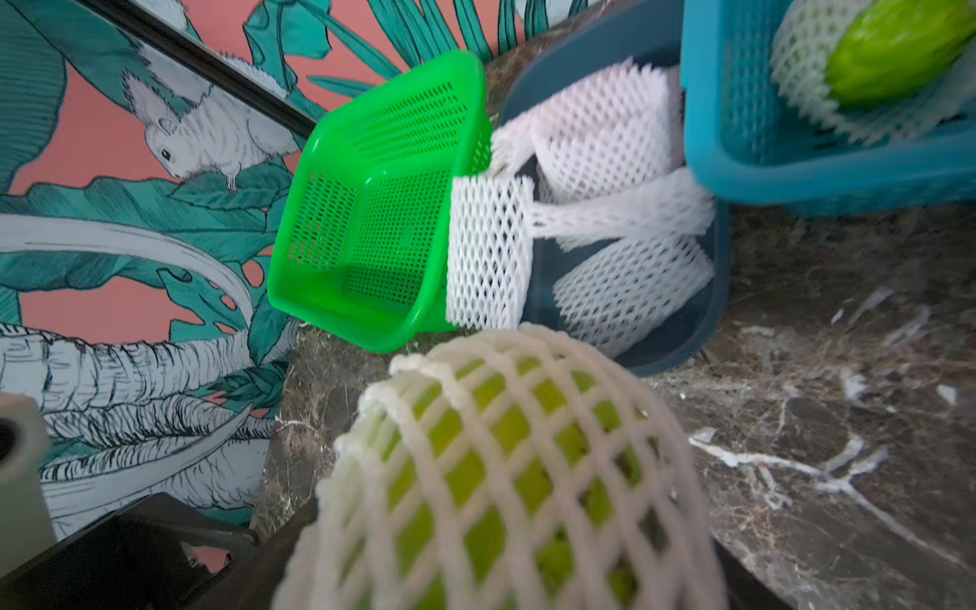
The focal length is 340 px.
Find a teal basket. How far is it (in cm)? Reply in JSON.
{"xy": [750, 168], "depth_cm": 13.8}
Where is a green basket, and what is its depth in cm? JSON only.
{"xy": [357, 276], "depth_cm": 51.4}
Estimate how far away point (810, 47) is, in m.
0.167
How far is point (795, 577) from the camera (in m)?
0.179
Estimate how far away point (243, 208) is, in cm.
60.6
